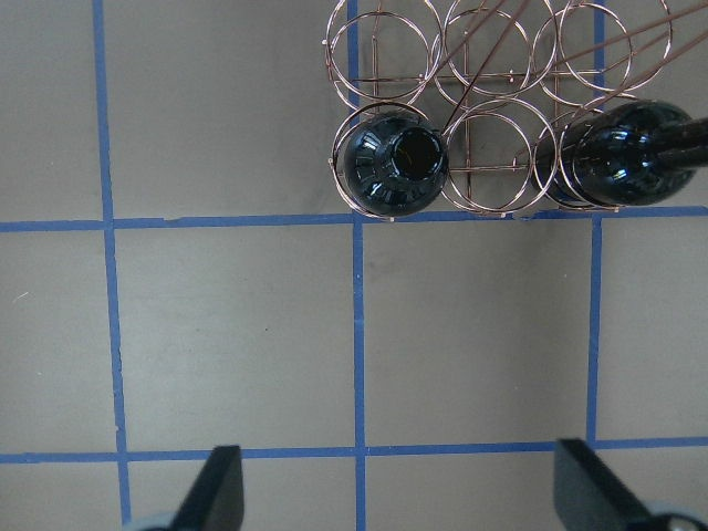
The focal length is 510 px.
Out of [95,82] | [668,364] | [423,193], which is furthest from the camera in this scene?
[668,364]

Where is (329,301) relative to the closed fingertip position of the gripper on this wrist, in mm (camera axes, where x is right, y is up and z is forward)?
(-43, 20, 354)

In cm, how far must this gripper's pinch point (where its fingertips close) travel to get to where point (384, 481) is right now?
41.0

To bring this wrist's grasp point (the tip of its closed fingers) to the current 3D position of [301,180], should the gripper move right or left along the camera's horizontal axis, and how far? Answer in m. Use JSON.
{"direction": "left", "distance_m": 0.069}

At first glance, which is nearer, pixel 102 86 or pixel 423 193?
pixel 423 193

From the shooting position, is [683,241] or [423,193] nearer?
[423,193]

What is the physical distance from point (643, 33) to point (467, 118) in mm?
202

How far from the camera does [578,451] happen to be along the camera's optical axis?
134mm

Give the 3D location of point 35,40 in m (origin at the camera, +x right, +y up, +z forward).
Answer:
(-0.311, 0.213, 0.486)

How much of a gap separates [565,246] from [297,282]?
0.890ft

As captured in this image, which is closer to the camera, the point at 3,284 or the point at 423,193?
the point at 423,193

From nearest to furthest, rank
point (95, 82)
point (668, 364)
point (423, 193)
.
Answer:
point (423, 193), point (95, 82), point (668, 364)

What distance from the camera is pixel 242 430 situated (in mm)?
525

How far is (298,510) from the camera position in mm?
535

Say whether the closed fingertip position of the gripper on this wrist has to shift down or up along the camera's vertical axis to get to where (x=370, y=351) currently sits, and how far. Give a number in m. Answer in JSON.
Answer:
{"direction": "down", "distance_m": 0.031}

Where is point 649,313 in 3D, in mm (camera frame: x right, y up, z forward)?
(294, -52, 519)

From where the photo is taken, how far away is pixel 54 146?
0.496 m

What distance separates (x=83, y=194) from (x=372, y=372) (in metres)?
0.336

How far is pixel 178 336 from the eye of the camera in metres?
0.515

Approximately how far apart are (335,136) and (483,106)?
0.147 metres

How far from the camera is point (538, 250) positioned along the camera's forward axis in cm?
51.1

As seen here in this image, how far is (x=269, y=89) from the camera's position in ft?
1.618

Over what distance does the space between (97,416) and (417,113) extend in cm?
43.4

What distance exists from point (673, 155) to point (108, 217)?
47.8cm

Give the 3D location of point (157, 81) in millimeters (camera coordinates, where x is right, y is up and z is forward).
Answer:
(-195, 174, 491)

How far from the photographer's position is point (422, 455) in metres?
0.530

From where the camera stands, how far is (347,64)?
0.492 metres
